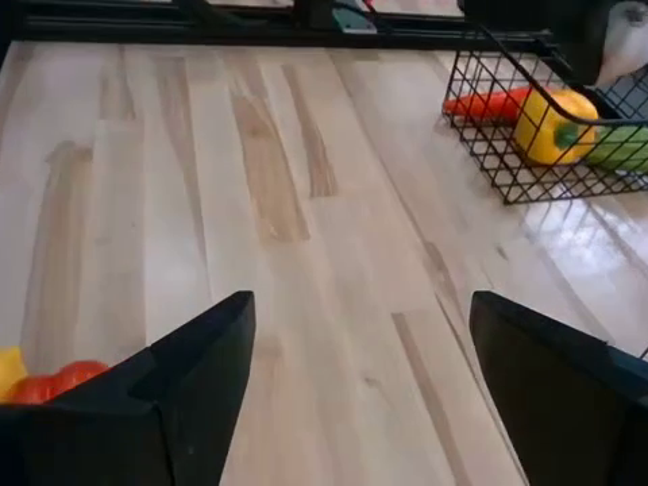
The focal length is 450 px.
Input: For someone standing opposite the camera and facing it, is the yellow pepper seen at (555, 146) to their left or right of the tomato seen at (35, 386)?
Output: Left
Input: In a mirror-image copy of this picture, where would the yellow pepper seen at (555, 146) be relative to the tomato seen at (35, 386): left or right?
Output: Left
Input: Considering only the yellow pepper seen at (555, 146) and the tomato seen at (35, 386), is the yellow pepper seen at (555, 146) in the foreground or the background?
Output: The background
